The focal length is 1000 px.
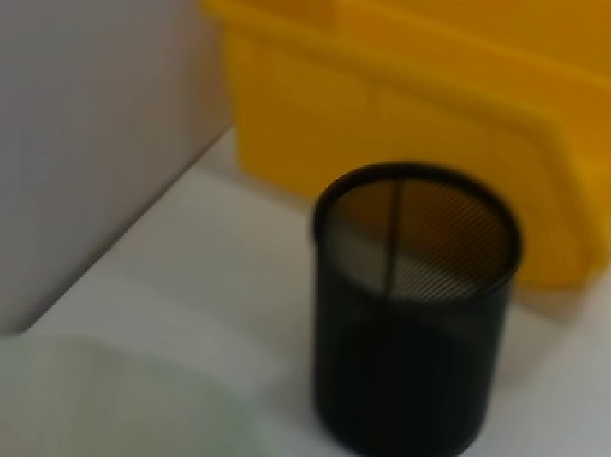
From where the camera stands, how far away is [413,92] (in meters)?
0.450

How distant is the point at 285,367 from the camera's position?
1.533 feet

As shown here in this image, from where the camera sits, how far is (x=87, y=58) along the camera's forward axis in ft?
1.493

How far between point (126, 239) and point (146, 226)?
0.014 meters

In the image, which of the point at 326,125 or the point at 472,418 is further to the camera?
the point at 326,125

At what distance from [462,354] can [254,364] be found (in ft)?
0.395

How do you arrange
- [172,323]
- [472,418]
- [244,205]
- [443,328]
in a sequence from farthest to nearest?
[244,205] > [172,323] > [472,418] > [443,328]

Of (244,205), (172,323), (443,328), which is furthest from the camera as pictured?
(244,205)

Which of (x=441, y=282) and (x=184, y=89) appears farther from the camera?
(x=184, y=89)

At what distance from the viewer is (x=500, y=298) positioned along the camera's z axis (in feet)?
1.223

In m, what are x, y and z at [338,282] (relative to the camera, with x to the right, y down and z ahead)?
(0.012, 0.020, 0.370)

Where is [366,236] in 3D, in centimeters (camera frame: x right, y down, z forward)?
(2.7, 0.4, 43.7)

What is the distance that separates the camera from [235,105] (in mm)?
529

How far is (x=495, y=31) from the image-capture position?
0.554 metres

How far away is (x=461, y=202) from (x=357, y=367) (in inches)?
3.25

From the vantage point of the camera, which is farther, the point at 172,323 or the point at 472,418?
the point at 172,323

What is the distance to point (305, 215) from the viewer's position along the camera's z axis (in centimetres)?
54.5

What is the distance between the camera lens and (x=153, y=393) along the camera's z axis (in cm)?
39.4

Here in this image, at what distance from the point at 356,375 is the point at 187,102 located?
215 millimetres

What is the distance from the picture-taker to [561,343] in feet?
1.578

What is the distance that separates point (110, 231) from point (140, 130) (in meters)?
0.056

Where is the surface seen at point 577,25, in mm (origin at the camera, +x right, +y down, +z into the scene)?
(146, -109, 526)

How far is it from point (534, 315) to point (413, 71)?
0.142m
